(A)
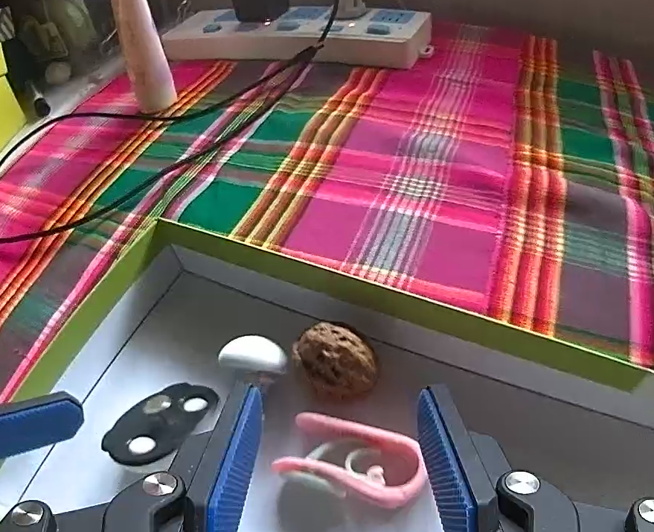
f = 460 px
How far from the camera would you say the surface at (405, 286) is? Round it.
That's 8 in.
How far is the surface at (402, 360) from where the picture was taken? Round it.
Estimated at 7 in.
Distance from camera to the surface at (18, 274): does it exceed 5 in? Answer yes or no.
Yes
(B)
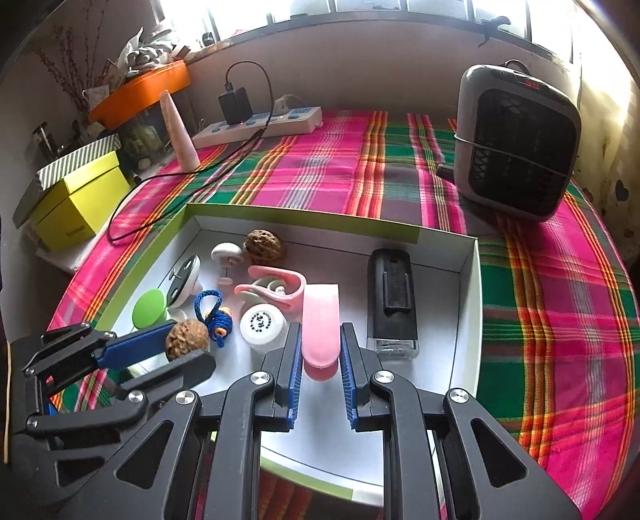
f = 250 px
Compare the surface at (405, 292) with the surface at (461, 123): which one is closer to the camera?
Looks like the surface at (405, 292).
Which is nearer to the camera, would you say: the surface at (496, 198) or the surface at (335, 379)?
The closer one is the surface at (335, 379).
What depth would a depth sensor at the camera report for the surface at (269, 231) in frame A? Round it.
I'd estimate 9 in.
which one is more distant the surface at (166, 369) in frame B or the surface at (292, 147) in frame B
The surface at (292, 147) in frame B is more distant.
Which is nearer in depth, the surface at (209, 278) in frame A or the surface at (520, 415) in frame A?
It looks like the surface at (520, 415) in frame A is nearer.
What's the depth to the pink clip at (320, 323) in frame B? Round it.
Roughly 4 in.
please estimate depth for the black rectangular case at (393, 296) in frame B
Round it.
5 in or so.
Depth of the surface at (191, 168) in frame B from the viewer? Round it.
13 in from the camera.
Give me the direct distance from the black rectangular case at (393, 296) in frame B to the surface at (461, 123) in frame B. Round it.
Straight line: 6 in.
